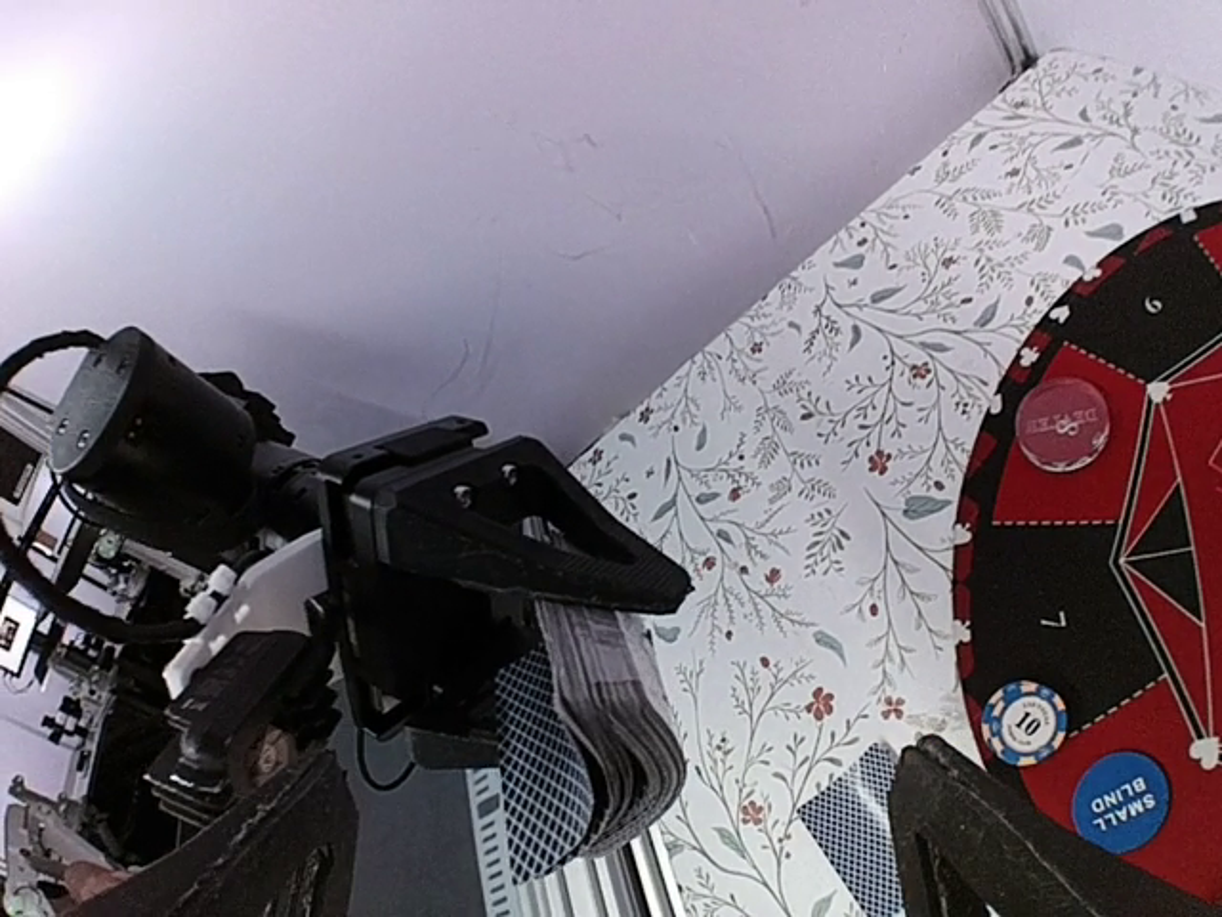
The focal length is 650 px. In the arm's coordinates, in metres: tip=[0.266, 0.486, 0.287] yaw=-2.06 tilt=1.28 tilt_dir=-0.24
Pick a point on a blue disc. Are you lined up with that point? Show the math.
Blue disc: at (1121, 797)
Going straight down, the gripper lands at: (972, 850)
Gap right in the picture ≈ 0.078 m
Gap up in the picture ≈ 0.000 m
Picture right, in the arm's axes = (cos(yaw), sin(yaw)) = (cos(-2.06), sin(-2.06)) = (-0.470, -0.883)
Picture up, in the arm's axes = (-sin(yaw), cos(yaw)) = (0.883, -0.470)
Move = gap right × picture right + gap up × picture up = 0.078 × (-0.470, -0.883) + 0.000 × (0.883, -0.470) = (-0.037, -0.069) m
Target = tip + move = (0.266, 0.486) + (-0.037, -0.069) = (0.229, 0.417) m
Length of the move = √((-0.037)² + (-0.069)²) = 0.078 m
Lined up (within 0.02 m)? 0.078 ≥ 0.02, so no
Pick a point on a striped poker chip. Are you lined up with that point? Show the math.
Striped poker chip: at (1024, 721)
Going straight down, the gripper lands at: (972, 850)
Gap right in the picture ≈ 0.043 m
Gap up in the picture ≈ 0.053 m
Picture right, in the arm's axes = (cos(yaw), sin(yaw)) = (cos(-2.06), sin(-2.06)) = (-0.470, -0.883)
Picture up, in the arm's axes = (-sin(yaw), cos(yaw)) = (0.883, -0.470)
Move = gap right × picture right + gap up × picture up = 0.043 × (-0.470, -0.883) + 0.053 × (0.883, -0.470) = (0.027, -0.063) m
Target = tip + move = (0.266, 0.486) + (0.027, -0.063) = (0.293, 0.423) m
Length of the move = √(0.027² + (-0.063)²) = 0.069 m
Lined up (within 0.02 m)? 0.069 ≥ 0.02, so no
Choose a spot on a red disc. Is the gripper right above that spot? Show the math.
Red disc: at (1062, 421)
Going straight down, the gripper lands at: (972, 850)
Gap right in the picture ≈ 0.129 m
Gap up in the picture ≈ 0.205 m
Picture right, in the arm's axes = (cos(yaw), sin(yaw)) = (cos(-2.06), sin(-2.06)) = (-0.470, -0.883)
Picture up, in the arm's axes = (-sin(yaw), cos(yaw)) = (0.883, -0.470)
Move = gap right × picture right + gap up × picture up = 0.129 × (-0.470, -0.883) + 0.205 × (0.883, -0.470) = (0.120, -0.210) m
Target = tip + move = (0.266, 0.486) + (0.120, -0.210) = (0.386, 0.276) m
Length of the move = √(0.120² + (-0.210)²) = 0.242 m
Lined up (within 0.02 m)? 0.242 ≥ 0.02, so no
